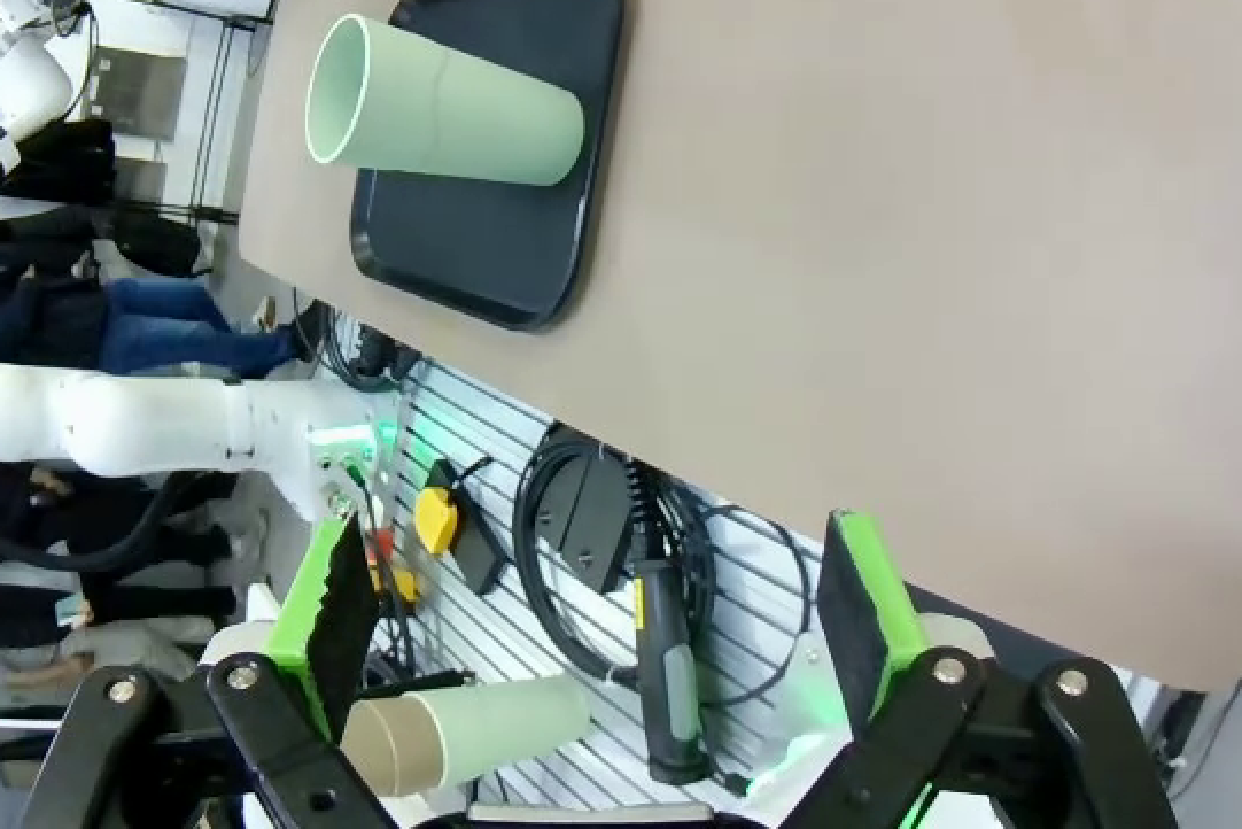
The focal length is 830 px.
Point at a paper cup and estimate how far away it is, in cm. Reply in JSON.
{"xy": [396, 99], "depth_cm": 43.0}
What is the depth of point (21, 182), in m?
3.312
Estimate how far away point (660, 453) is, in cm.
45.8
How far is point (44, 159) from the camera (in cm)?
334.7
